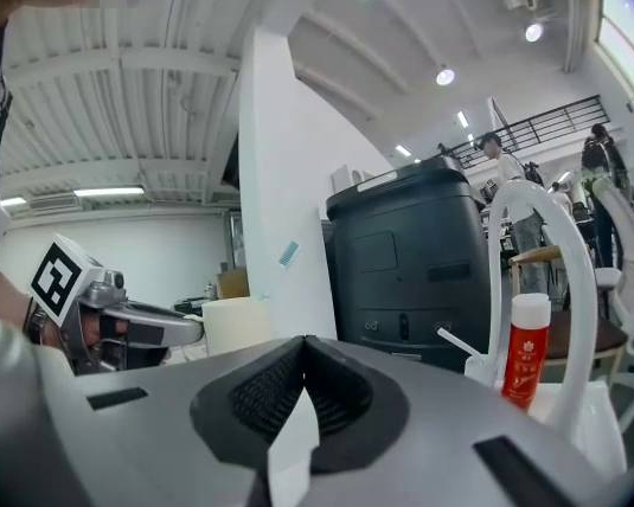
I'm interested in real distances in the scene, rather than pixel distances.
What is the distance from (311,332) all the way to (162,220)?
413.0 cm

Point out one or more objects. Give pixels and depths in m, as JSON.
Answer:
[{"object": "mug", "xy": [234, 323], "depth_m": 0.168}]

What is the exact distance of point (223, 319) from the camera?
167 mm

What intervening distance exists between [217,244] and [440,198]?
158.08 inches

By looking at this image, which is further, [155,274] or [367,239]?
[155,274]

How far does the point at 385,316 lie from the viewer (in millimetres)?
555

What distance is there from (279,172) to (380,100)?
18.879 ft

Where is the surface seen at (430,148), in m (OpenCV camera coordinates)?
(3.305, -2.973, 4.218)

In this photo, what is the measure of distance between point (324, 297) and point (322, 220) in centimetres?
32.4

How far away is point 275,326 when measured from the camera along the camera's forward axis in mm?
503

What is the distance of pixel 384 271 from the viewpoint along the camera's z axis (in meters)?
0.557

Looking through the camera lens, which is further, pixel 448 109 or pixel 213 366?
pixel 448 109

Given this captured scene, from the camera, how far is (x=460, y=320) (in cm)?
41.5

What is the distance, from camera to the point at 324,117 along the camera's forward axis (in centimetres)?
214.7

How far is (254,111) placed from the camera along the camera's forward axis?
0.543 meters

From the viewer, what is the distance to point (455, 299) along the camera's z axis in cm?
42.7

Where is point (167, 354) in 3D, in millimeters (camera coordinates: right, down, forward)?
(-178, 125, 160)

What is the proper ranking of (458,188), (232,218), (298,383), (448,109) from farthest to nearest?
(448,109) > (232,218) > (458,188) > (298,383)
